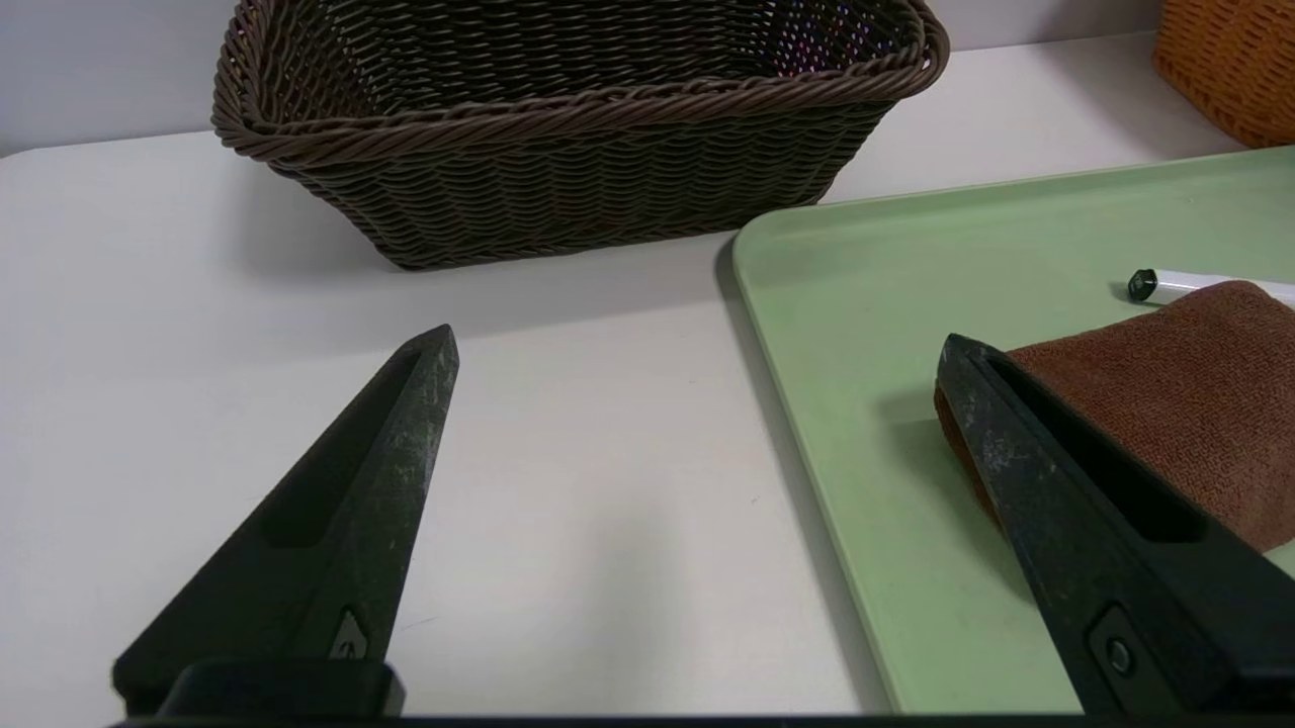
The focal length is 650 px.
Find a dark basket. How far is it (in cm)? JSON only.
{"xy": [567, 111], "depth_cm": 24.0}
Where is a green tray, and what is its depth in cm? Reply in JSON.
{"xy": [890, 234], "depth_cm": 33.9}
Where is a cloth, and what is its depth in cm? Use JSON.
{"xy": [1173, 405], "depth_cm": 20.2}
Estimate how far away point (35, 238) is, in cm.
35.9
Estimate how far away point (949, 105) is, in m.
0.422
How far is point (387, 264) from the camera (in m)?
0.339
